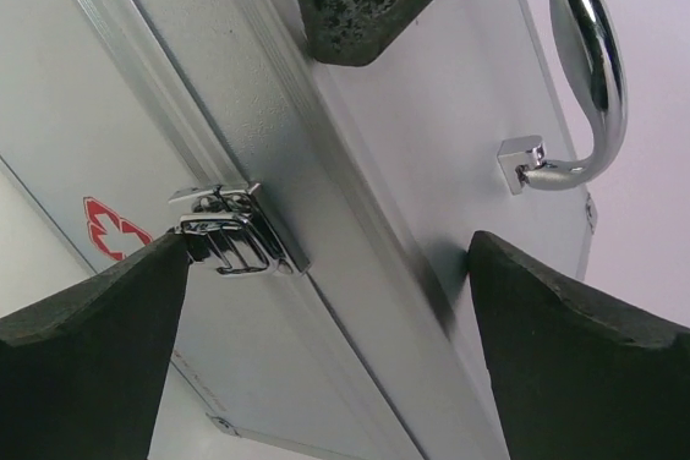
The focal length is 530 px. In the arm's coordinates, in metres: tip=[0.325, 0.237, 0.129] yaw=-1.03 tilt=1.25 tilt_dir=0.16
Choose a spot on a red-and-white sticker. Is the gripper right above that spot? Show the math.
Red-and-white sticker: at (115, 229)
Where the gripper would land: (325, 243)
Error right in the picture ≈ -0.026 m
Error up in the picture ≈ 0.007 m
Picture right, in the arm's axes = (cos(yaw), sin(yaw)) = (cos(-1.03), sin(-1.03)) = (0.515, -0.857)
Picture up, in the arm's axes = (-sin(yaw), cos(yaw)) = (0.857, 0.515)
Move = error right * picture right + error up * picture up = -0.026 * (0.515, -0.857) + 0.007 * (0.857, 0.515) = (-0.007, 0.026) m
Target = tip + move = (0.325, 0.237) + (-0.007, 0.026) = (0.318, 0.263) m
Distance to move = sqrt((-0.007)^2 + 0.026^2) = 0.027 m
Lined up (within 0.02 m)? 0.027 >= 0.02, so no
